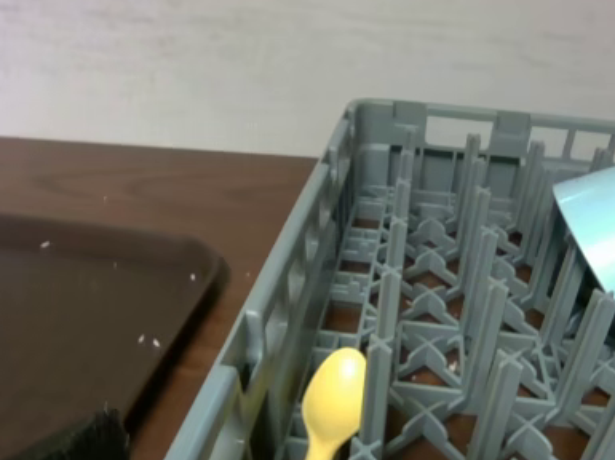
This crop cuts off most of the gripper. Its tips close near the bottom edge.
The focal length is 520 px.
Depth-wise, along the approach, the yellow spoon at (x=333, y=401) lies in front of the fingers by 5in.
In this image, the yellow spoon at (x=333, y=401) sits on the gripper's left.
